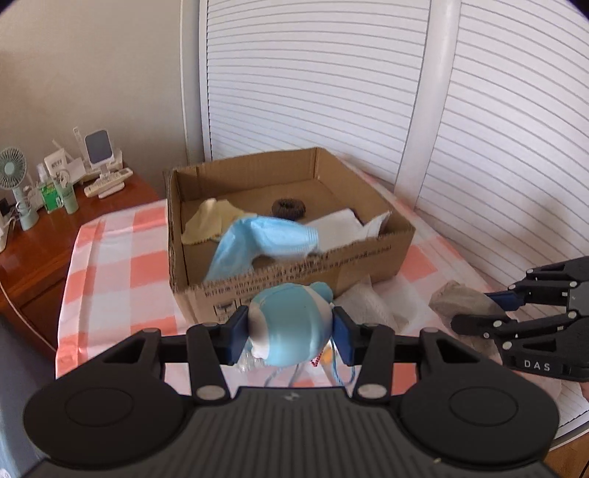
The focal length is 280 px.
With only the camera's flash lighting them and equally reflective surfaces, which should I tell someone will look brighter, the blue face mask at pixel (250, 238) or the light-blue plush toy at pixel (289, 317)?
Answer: The light-blue plush toy
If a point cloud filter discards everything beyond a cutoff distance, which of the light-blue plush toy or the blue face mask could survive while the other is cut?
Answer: The light-blue plush toy
